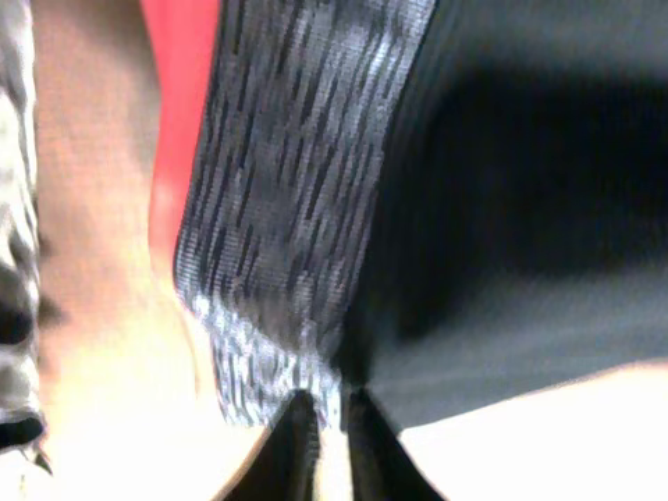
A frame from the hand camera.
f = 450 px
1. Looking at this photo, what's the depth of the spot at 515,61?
About 9.5 cm from the camera.
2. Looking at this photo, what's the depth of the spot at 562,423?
About 19.8 cm from the camera.
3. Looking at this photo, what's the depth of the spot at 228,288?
About 11.9 cm from the camera.
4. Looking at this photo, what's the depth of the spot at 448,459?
About 21.7 cm from the camera.
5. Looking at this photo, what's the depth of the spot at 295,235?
About 11.3 cm from the camera.
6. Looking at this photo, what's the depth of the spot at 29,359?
About 13.0 cm from the camera.
